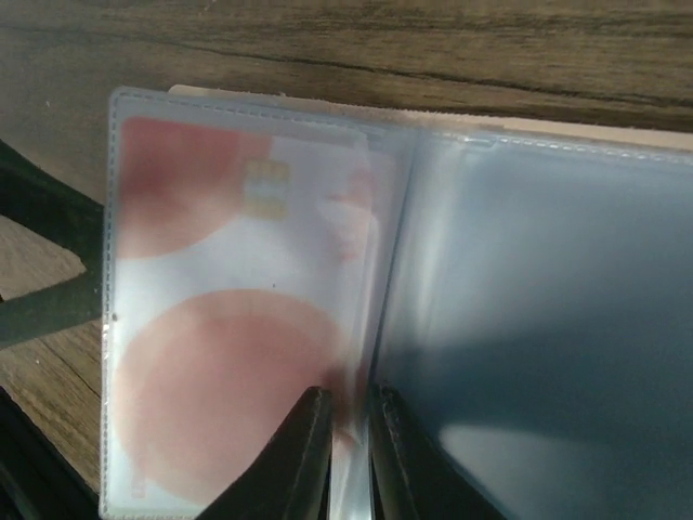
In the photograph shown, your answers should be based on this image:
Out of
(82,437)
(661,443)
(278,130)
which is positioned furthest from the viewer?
(82,437)

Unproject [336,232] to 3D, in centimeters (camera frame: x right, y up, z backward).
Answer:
(-0.2, 0.6, -9.1)

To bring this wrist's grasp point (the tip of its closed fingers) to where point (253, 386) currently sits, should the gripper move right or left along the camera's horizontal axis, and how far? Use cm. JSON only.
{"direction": "left", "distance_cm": 2.3}

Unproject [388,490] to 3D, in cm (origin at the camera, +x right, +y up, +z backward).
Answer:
(0.7, -3.6, -6.5)

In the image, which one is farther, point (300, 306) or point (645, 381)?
point (300, 306)

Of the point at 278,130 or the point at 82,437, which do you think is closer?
the point at 278,130

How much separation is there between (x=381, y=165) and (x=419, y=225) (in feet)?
0.049

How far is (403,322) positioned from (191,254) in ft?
0.168

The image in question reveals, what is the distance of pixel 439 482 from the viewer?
0.056m

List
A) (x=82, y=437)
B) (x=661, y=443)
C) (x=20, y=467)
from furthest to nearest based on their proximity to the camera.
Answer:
(x=20, y=467) > (x=82, y=437) > (x=661, y=443)

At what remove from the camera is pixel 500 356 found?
0.262 feet

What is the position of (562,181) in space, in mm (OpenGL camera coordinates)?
(38, 14, -73)

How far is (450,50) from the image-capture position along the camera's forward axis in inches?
3.46

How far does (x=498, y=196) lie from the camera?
3.07 inches

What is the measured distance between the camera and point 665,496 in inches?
2.72

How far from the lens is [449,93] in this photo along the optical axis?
3.49 inches

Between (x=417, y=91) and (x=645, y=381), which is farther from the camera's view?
(x=417, y=91)

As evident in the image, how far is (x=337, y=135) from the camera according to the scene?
8.9 centimetres

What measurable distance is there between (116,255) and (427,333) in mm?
72

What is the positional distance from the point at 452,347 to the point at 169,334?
67mm

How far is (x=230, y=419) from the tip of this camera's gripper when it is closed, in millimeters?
30

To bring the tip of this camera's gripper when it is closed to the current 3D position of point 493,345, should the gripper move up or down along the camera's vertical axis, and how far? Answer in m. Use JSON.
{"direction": "up", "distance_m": 0.018}

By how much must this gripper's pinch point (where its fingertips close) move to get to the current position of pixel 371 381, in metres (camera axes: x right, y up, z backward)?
(0.004, 0.008, 0.002)

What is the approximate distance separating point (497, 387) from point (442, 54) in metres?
0.069

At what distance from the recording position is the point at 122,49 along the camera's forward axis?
0.499 ft

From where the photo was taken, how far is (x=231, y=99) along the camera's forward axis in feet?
0.404

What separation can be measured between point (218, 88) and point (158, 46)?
0.035 metres
